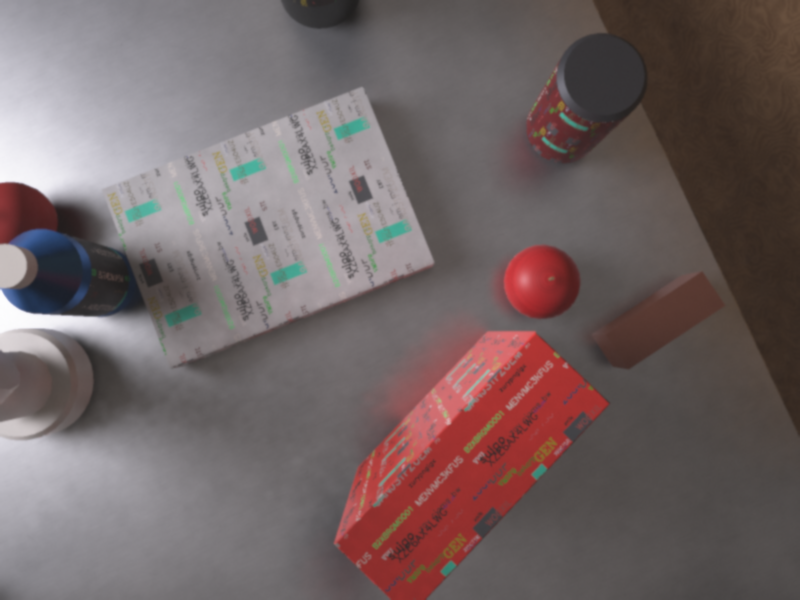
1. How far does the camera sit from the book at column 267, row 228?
Approximately 548 mm
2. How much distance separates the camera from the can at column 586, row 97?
Approximately 459 mm
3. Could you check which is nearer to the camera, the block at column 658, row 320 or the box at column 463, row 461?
The box
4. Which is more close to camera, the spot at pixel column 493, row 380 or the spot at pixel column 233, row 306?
The spot at pixel column 493, row 380
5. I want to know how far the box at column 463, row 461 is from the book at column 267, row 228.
Approximately 282 mm
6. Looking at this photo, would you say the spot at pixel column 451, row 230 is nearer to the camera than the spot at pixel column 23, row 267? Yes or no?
No
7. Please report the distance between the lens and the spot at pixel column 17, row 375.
Approximately 461 mm
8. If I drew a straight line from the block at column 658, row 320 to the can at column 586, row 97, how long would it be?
Approximately 196 mm
